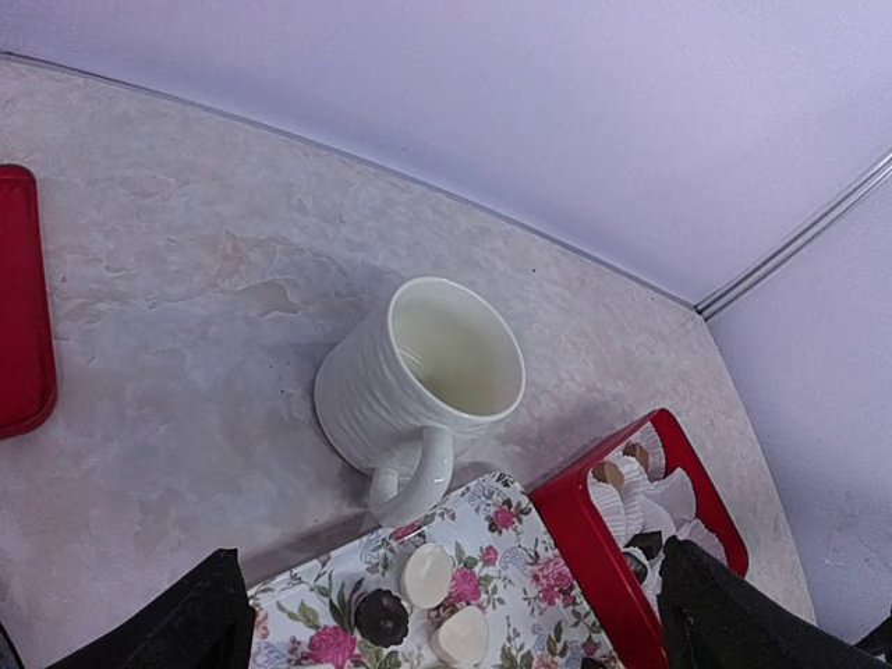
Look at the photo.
### Which way should the red box at <583, 540> slide to get closer to the centre of the photo, right or left?
left

### If an editor dragged the two together until they overlapped, respecting occlusion by depth, which of the white mug or the dark sweet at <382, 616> would stay fully visible?
the dark sweet

### If the red box at <583, 540> is the target, which direction of camera turn would worsen the aim, right or left?
left

### Suppose a sound pulse were emitted from the camera. Which would it hit sooner, the dark sweet or the white mug?
the dark sweet

